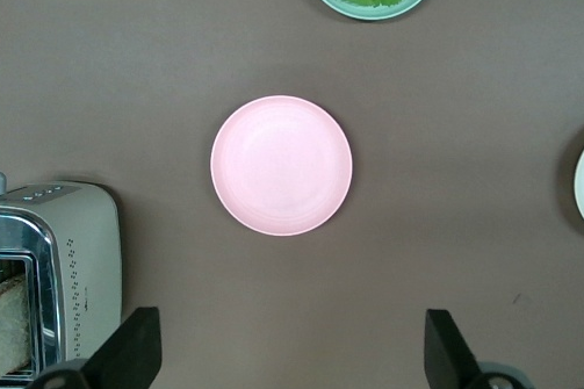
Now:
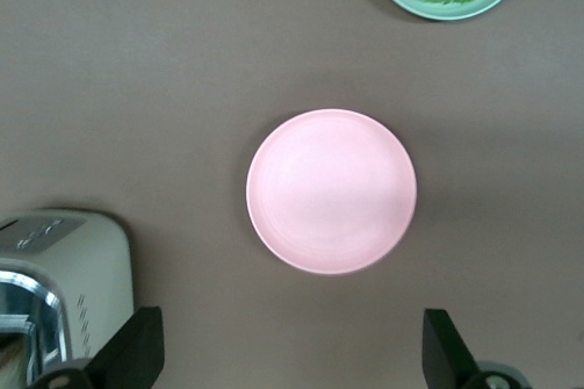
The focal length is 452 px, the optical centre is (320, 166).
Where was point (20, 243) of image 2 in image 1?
[25, 198]
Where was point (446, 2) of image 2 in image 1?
[376, 6]
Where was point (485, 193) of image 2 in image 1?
[419, 168]
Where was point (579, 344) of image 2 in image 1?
[514, 307]
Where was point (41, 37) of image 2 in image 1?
[49, 42]
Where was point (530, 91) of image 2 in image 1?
[453, 79]
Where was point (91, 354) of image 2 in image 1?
[78, 289]
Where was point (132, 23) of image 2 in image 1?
[120, 29]
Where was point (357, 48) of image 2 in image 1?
[301, 45]
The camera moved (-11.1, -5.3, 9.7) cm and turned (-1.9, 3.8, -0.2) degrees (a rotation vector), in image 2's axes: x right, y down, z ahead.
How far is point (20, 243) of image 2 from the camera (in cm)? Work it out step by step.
Match in image 1: (25, 198)
Lens distortion: small
Corrected for the turn = (25, 198) rotated by (1.9, -3.8, 0.2) degrees = (-19, 183)
Parallax in y = 183 − 243 = -60 px
Pixels from centre = 183 − 166 = 17 px
Depth = (focal length × move down − pixels from centre × move ahead) ÷ parallax = (452 × (-5.3) − 17 × 9.7) ÷ (-60) = (-2395.6 − 164.9) ÷ (-60) = -2560.5 ÷ (-60) = 42.7 cm
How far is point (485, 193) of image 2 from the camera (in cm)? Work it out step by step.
Match in image 1: (419, 168)
Lens distortion: small
Corrected for the turn = (419, 168) rotated by (1.9, -3.8, 0.2) degrees = (388, 153)
Parallax in x = 388 − 485 = -97 px
Pixels from centre = 388 − 320 = 68 px
Depth = (focal length × move right − pixels from centre × move ahead) ÷ parallax = (452 × (-11.1) − 68 × 9.7) ÷ (-97) = (-5017.2 − 659.6) ÷ (-97) = -5676.8 ÷ (-97) = 58.5 cm
